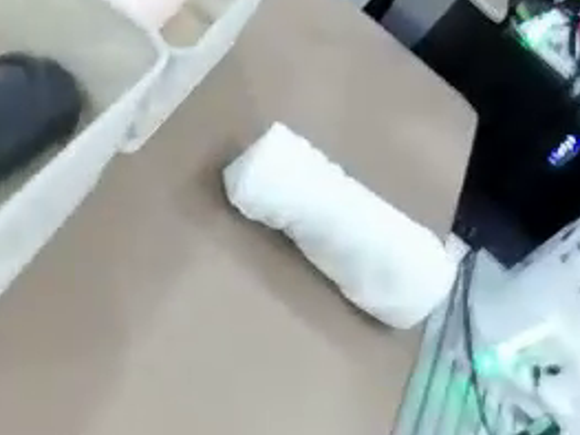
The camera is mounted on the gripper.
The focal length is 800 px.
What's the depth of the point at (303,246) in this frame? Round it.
Looks like 0.70 metres.

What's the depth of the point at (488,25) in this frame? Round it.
Looks like 1.98 metres.

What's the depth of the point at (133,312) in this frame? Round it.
Looks like 0.56 metres.

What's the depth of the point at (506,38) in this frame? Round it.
Looks like 1.91 metres.

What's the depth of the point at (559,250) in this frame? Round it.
Looks like 1.01 metres.

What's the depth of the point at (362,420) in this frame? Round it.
Looks like 0.64 metres.

